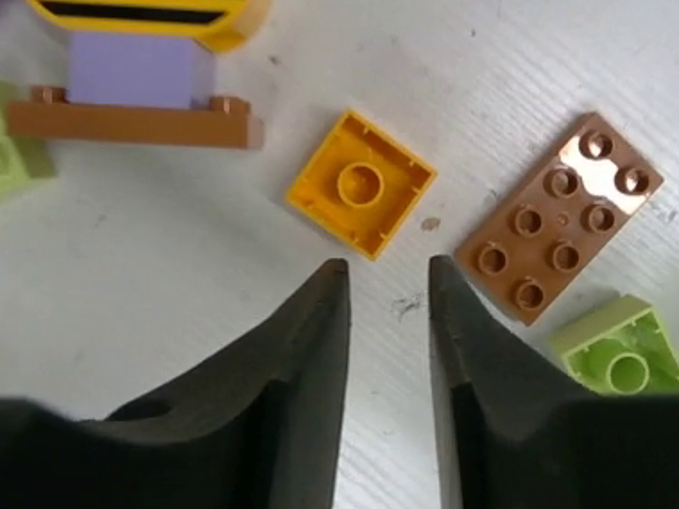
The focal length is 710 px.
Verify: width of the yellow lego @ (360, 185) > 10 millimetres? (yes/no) yes
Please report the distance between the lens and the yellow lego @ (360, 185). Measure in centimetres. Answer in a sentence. The estimated depth of the yellow lego @ (360, 185) from the camera is 20.6 centimetres.
